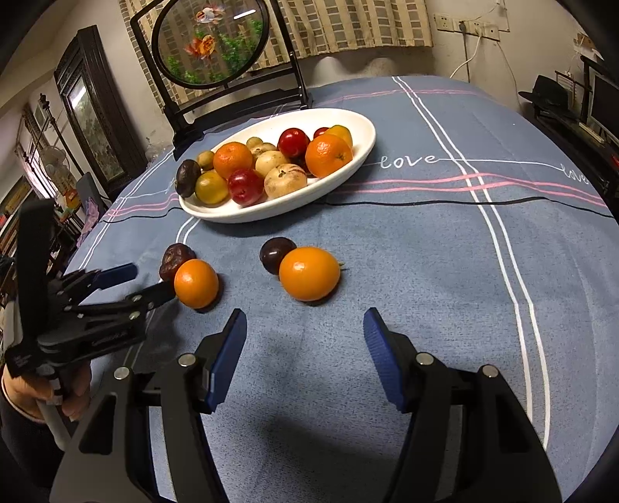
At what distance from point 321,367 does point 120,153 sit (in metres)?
1.769

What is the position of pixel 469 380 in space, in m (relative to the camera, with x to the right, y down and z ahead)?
(0.059, 0.047, 0.062)

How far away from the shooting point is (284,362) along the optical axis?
0.134 m

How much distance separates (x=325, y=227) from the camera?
19.9cm

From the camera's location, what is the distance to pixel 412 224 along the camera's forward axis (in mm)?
175

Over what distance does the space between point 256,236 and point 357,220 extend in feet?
0.308

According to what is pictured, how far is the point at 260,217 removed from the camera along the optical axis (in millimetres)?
206

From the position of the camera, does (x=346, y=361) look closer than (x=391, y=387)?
No

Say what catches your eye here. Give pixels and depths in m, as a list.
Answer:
- smooth round orange [310,274]: 0.141 m
- fuzzy desk [426,271]: 0.147 m

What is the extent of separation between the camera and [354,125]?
0.275 m

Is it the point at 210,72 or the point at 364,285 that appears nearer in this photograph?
the point at 364,285

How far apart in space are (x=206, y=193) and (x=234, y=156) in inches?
2.07

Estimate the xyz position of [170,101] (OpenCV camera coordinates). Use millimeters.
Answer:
(-356, -395, 453)

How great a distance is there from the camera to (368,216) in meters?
0.193

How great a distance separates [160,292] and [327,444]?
0.163 m

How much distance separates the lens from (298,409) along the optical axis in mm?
113

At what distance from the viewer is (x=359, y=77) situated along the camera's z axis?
0.868 meters

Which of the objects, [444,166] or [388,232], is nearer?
[388,232]
